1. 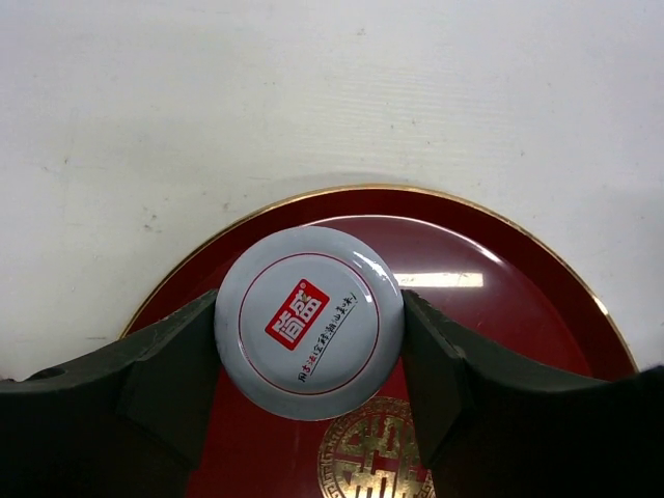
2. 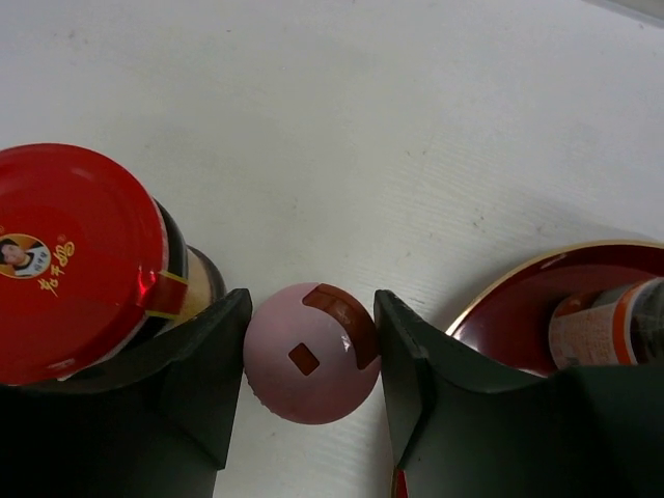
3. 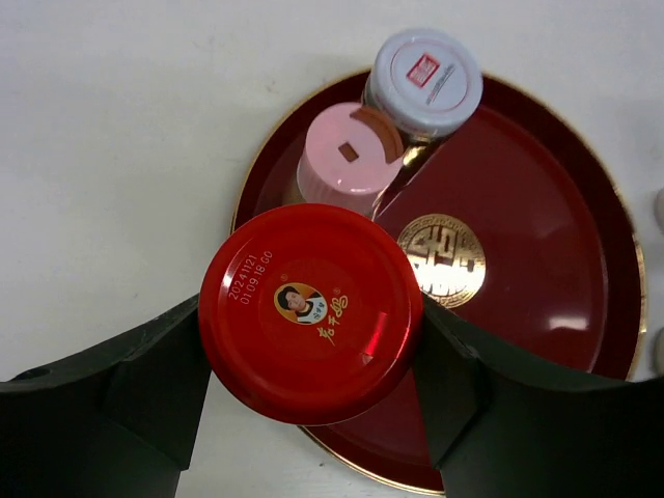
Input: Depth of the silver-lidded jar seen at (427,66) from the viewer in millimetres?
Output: Roughly 216 millimetres from the viewpoint.
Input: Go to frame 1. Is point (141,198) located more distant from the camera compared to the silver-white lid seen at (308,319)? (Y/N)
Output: Y.
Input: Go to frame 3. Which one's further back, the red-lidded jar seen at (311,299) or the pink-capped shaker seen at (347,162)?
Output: The pink-capped shaker is further.
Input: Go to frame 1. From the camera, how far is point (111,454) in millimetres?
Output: Estimated at 70 millimetres.
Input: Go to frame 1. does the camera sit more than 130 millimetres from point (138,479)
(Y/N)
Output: N.
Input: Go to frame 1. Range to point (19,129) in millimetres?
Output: It's roughly 223 millimetres from the lens.
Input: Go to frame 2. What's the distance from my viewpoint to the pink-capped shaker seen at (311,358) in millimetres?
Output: Approximately 122 millimetres.
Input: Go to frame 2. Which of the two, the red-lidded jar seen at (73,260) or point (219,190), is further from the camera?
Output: The more distant is point (219,190).
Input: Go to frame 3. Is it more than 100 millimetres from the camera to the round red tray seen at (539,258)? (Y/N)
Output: Y.
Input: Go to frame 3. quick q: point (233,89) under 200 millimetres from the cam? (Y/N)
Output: N.
